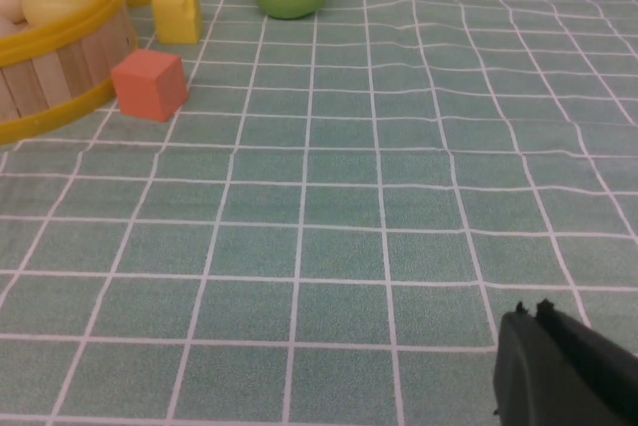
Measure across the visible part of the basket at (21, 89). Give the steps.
Actual span ≈ 7.0 cm
Opposite edges: (20, 32), (43, 132)
Apparent span = √((43 − 20)² + (132 − 32)²) = 103 px
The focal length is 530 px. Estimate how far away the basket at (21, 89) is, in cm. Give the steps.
Distance = focal length × actual span / apparent span = 530 × 7.0 / 103 = 36.0 cm
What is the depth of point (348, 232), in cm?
31.7
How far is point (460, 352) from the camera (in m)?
0.253
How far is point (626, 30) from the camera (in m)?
0.478
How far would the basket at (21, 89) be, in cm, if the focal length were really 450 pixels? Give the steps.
Distance = focal length × actual span / apparent span = 450 × 7.0 / 103 = 30.6 cm
